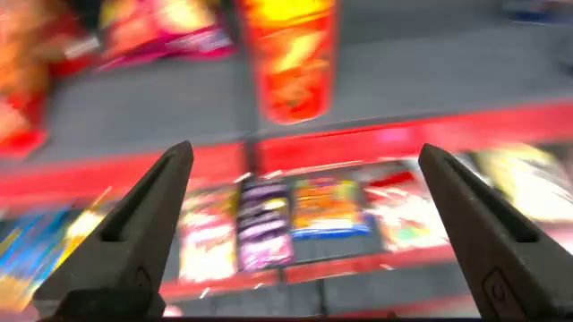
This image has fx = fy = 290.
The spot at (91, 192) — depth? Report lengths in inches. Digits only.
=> 11.9
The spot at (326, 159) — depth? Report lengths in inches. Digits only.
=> 11.6
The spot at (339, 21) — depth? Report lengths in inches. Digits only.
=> 16.3
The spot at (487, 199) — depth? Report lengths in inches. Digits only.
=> 3.6
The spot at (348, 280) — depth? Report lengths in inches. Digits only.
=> 38.4
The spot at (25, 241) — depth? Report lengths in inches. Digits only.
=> 26.8
